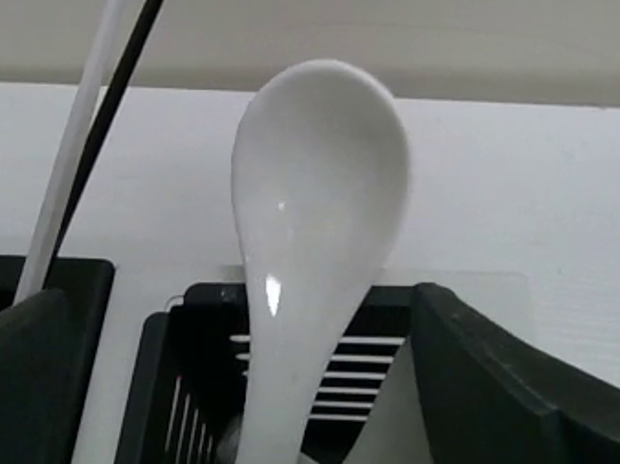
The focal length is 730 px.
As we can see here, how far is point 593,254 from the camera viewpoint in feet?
1.094

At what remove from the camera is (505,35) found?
36.3 centimetres

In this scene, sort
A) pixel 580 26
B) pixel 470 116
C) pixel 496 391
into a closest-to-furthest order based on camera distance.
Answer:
pixel 496 391 < pixel 580 26 < pixel 470 116

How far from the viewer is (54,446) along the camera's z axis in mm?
166

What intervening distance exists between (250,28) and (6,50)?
14.6 centimetres

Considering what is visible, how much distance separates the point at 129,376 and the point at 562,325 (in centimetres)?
20.6

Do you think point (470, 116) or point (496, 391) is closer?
point (496, 391)

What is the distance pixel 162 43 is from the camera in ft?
1.270

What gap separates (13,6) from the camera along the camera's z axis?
14.66 inches

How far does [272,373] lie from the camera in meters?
0.159

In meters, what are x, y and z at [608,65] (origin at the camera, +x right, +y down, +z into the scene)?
(0.151, -0.085, 0.373)

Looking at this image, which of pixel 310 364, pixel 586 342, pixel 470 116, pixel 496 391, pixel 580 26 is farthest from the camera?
pixel 470 116

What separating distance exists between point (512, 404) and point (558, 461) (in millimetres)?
14

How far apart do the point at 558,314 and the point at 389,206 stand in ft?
0.594

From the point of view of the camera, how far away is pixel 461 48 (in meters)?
0.373

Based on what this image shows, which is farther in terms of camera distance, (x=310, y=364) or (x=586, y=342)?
(x=586, y=342)

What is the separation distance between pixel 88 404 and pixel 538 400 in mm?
117

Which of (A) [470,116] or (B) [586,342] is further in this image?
(A) [470,116]

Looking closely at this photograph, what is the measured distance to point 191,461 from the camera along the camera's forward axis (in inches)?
7.55

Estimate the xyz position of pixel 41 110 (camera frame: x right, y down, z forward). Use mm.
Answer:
(-152, -69, 400)

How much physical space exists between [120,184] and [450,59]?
18.3 centimetres

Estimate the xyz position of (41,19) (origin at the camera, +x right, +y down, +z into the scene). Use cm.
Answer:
(-14.5, -11.5, 37.8)

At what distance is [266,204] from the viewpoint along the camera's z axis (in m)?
0.165
